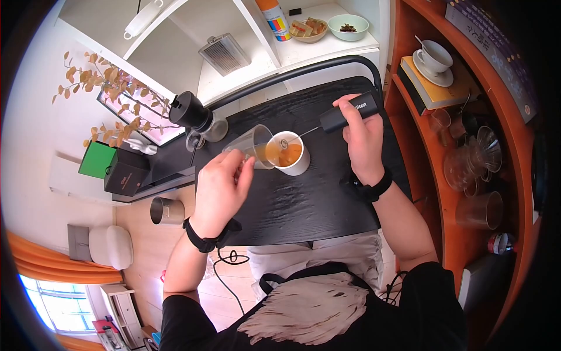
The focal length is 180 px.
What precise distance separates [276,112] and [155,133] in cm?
139.2

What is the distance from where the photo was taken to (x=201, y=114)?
1.423 ft

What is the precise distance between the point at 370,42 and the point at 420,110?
10.18 inches

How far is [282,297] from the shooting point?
0.319 metres

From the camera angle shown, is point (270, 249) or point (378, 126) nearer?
point (378, 126)

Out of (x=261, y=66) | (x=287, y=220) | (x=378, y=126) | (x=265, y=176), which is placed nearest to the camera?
(x=378, y=126)

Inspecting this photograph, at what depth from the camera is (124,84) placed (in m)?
0.512

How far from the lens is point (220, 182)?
9.92 inches

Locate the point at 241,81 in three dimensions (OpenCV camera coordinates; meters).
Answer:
(-0.106, -0.303, 0.544)

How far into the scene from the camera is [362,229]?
34.1 centimetres

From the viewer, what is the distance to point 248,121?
512mm

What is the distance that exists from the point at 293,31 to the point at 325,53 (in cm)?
12.7

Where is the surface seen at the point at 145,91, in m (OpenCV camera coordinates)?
(-0.610, -0.382, 0.634)

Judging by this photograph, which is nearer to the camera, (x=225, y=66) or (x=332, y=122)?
(x=332, y=122)

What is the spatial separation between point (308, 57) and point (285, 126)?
0.246 metres

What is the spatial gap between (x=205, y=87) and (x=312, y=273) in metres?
0.732

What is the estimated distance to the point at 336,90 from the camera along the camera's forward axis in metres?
0.427

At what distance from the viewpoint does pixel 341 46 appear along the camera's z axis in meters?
0.436

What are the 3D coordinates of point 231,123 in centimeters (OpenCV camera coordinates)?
(-13.1, -14.9, 53.7)

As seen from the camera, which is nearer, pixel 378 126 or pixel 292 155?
pixel 378 126

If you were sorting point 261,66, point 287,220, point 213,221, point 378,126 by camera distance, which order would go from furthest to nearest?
1. point 261,66
2. point 287,220
3. point 213,221
4. point 378,126

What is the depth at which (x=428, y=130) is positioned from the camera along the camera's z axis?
36.3 centimetres

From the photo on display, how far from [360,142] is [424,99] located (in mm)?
341
